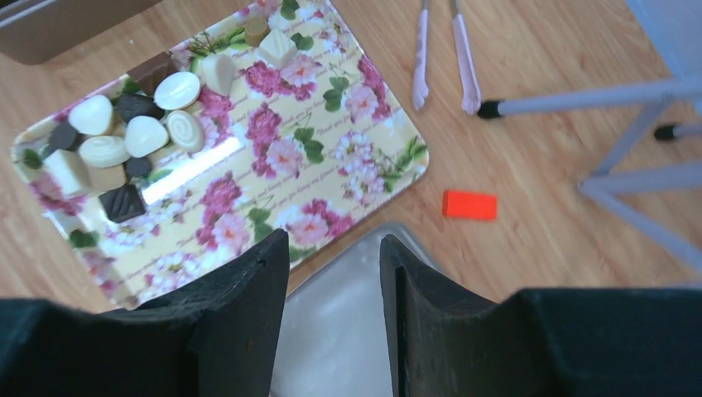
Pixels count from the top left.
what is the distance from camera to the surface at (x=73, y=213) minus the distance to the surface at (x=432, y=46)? About -2.5 inches.
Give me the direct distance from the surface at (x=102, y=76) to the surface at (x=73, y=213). About 4.8 inches.
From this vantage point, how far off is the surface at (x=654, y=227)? About 10.3 inches.
